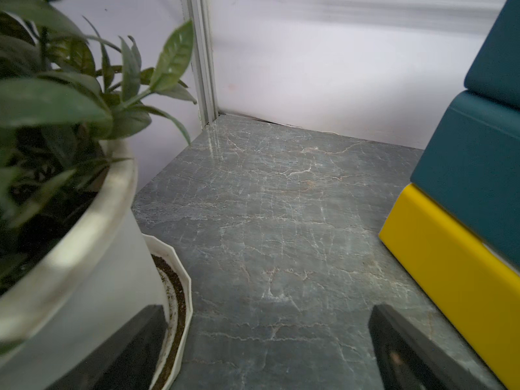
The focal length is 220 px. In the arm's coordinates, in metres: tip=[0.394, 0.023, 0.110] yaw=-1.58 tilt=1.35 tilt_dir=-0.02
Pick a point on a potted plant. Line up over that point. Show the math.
Potted plant: at (42, 114)
Going straight down, the gripper lands at: (259, 378)
Gap right in the picture ~ -0.046 m
Gap up in the picture ~ 0.002 m
Picture right, in the arm's axes = (cos(yaw), sin(yaw)) = (cos(-1.58), sin(-1.58)) = (-0.009, -1.000)
Picture up, in the arm's axes = (-sin(yaw), cos(yaw)) = (1.000, -0.009)
Move = gap right * picture right + gap up * picture up = -0.046 * (-0.009, -1.000) + 0.002 * (1.000, -0.009) = (0.002, 0.046) m
Target = tip + move = (0.394, 0.023) + (0.002, 0.046) = (0.396, 0.069) m
Distance to move = sqrt(0.002**2 + 0.046**2) = 0.046 m
Already lined up (within 0.02 m)? 0.046 >= 0.02, so no
